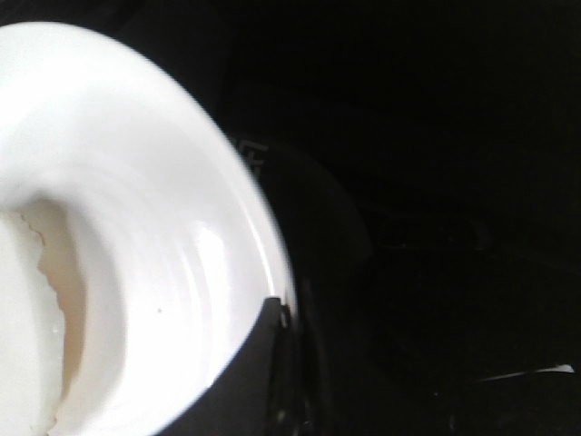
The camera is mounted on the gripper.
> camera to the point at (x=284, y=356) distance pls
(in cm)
roughly 8cm
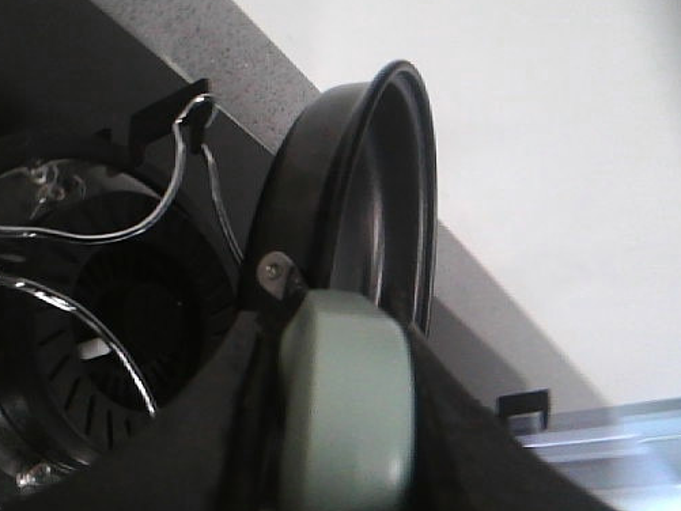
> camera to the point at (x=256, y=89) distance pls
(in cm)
roughly 45cm
